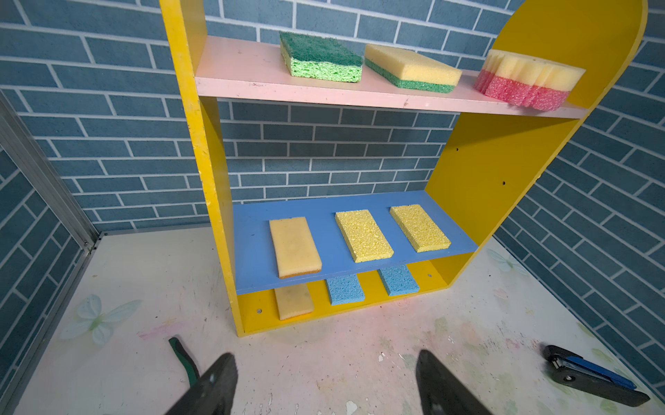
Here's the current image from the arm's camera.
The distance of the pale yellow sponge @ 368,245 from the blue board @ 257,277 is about 8.0 in.
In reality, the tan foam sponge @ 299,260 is 2.7 in wide.
